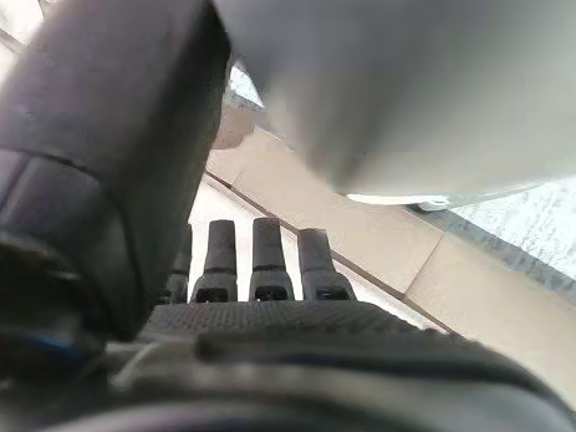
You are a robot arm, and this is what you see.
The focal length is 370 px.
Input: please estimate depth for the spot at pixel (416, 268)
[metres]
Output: Depth: 0.357 metres.
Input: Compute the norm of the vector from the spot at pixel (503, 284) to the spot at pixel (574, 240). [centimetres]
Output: I'd say 24.9 centimetres.
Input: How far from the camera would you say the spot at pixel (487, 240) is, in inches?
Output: That's 21.5 inches.
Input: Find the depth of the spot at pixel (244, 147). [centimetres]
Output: It's about 39.9 centimetres away.
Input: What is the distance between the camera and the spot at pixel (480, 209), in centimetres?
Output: 54.9 centimetres, roughly.
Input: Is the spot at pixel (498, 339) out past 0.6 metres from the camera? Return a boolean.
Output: false
